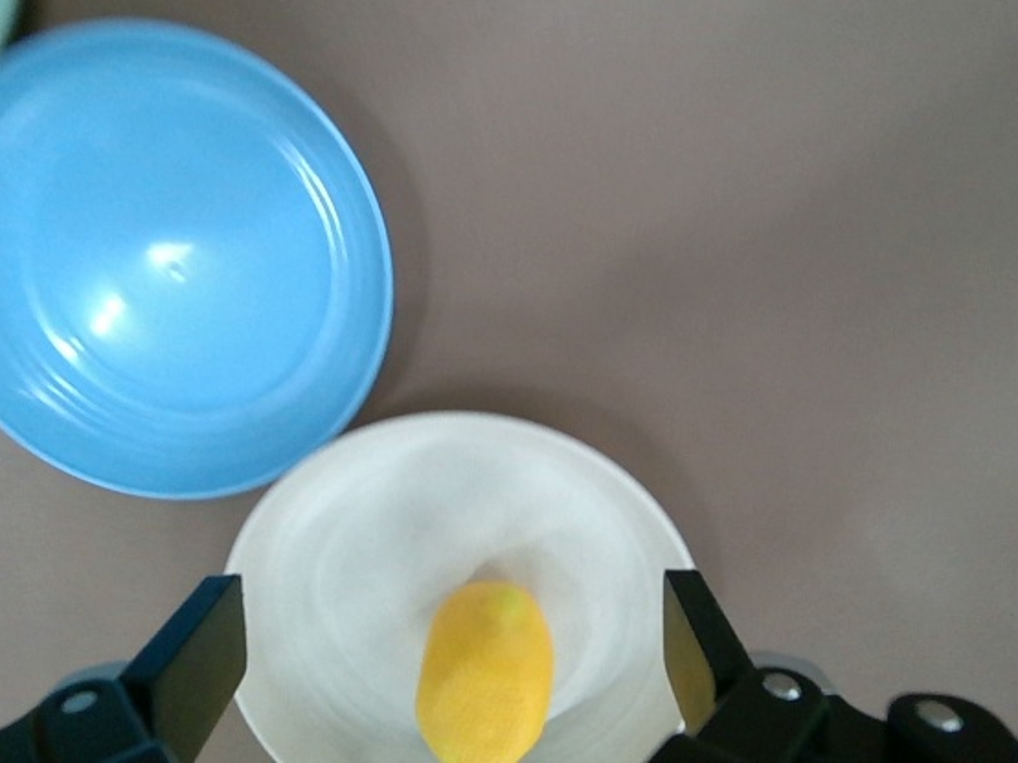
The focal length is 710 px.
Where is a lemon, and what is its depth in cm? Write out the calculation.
Location: (486, 681)
Edge pixels: (421, 671), (552, 671)
Span in the image = 552 - 421 = 131 px
Actual span ≈ 5.4 cm
Distance = focal length · actual span / span in the image = 710 · 5.4 / 131 = 29.3 cm
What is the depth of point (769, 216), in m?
0.310
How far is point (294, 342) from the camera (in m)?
0.304
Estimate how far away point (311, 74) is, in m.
0.295
